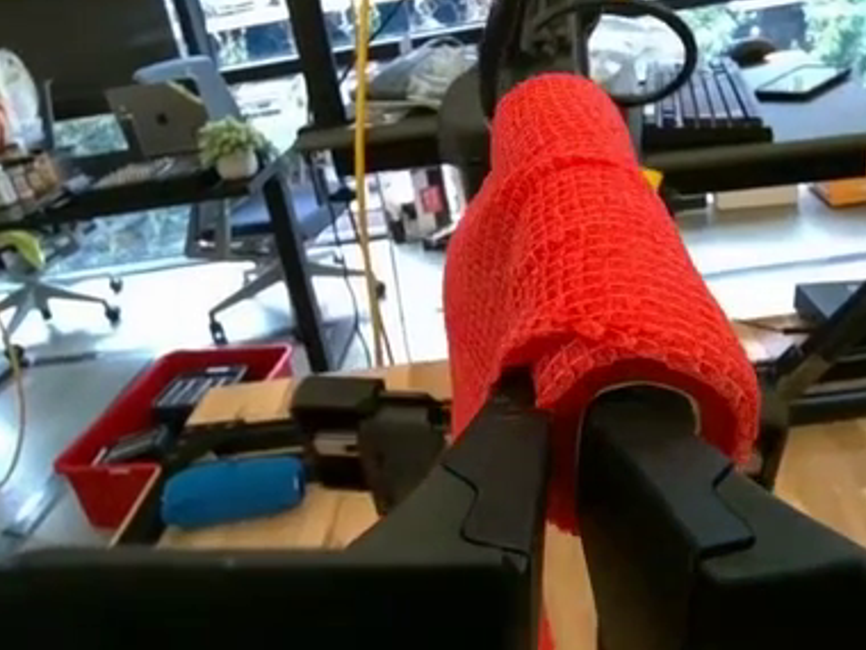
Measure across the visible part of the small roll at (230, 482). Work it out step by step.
Real size ≈ 4.8 cm
Endpoints: (227, 462), (238, 520)
Size in pixels = √((238 - 227)² + (520 - 462)²) = 59 px
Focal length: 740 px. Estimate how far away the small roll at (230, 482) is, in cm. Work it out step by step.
Distance = focal length · real size / size in pixels = 740 · 4.8 / 59 = 60.2 cm
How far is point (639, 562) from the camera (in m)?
0.068
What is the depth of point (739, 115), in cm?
97.7
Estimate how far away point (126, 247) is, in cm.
348.3
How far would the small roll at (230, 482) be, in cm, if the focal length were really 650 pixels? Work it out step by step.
Distance = focal length · real size / size in pixels = 650 · 4.8 / 59 = 52.9 cm
